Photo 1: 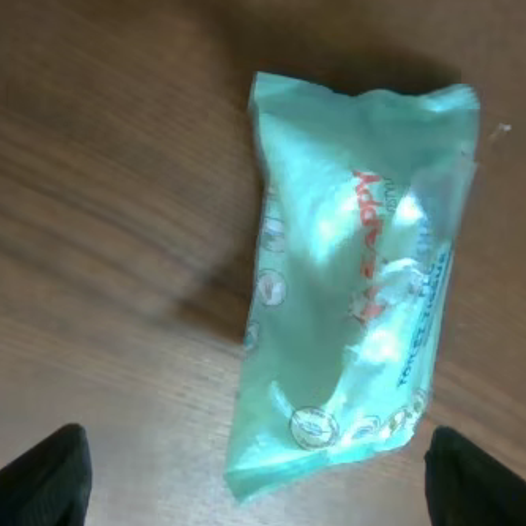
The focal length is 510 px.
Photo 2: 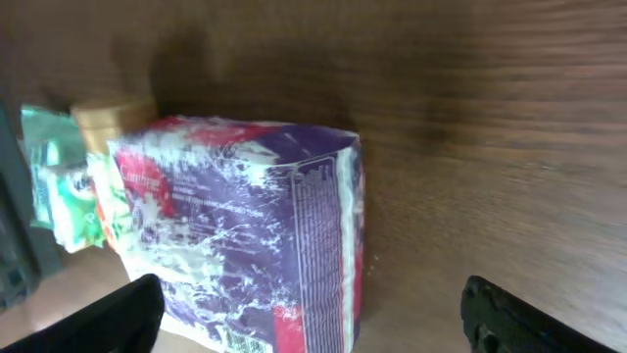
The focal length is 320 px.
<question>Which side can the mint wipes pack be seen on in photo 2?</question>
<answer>Left.</answer>
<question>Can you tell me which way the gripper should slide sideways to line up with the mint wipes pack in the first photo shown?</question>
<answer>Right.</answer>
